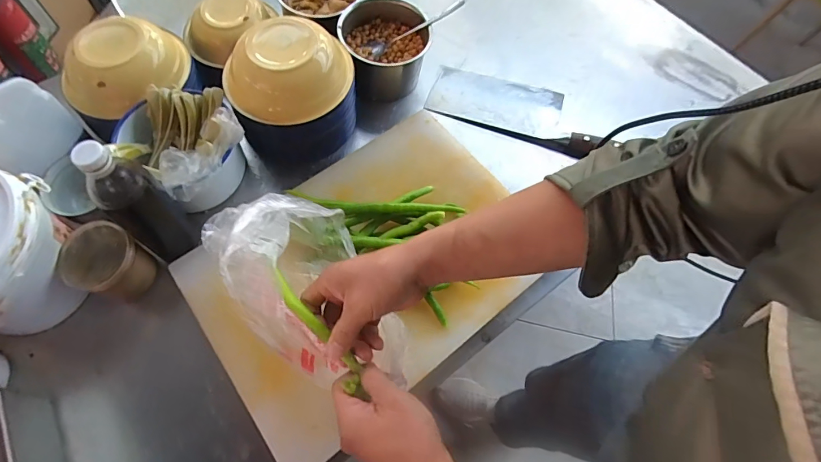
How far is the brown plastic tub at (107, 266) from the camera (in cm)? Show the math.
Endpoints: (56, 264), (158, 264)
Actual span ≈ 13.6 cm
Span in pixels = 158 - 56 = 102 px
Focal length ≈ 420 px
Depth = focal length * actual span / span in pixels = 420 * 13.6 / 102 = 56.0 cm
